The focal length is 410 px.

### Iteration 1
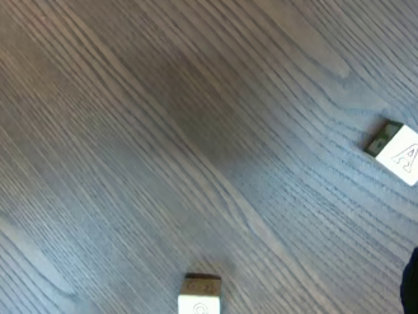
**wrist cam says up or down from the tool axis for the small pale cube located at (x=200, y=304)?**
down

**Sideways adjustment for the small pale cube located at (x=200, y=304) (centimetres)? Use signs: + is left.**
-1.4


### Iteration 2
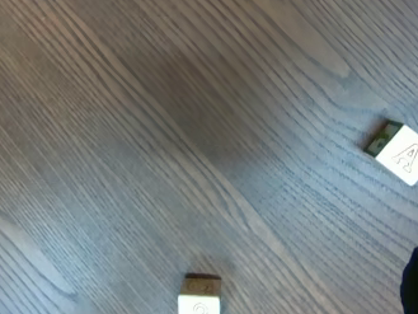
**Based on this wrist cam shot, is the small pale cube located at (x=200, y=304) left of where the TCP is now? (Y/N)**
N


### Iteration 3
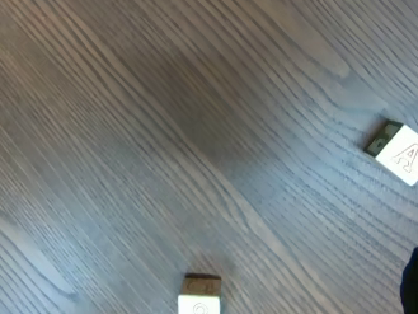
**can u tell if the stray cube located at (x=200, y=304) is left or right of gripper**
right

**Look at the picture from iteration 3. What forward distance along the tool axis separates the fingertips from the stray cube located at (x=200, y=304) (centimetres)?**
14.2

